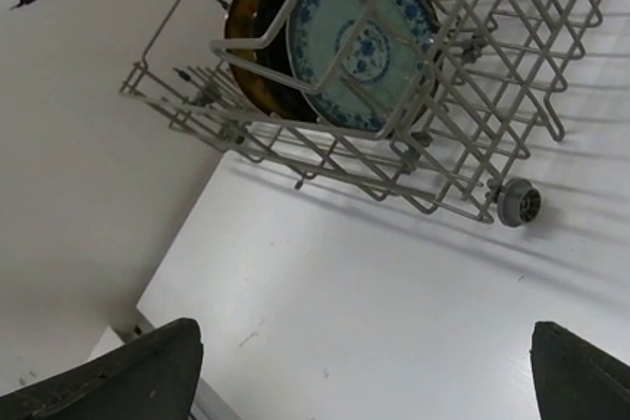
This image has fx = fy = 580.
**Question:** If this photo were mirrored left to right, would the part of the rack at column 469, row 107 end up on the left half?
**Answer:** Yes

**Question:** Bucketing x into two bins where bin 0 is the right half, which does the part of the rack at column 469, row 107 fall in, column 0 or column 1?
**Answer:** Column 0

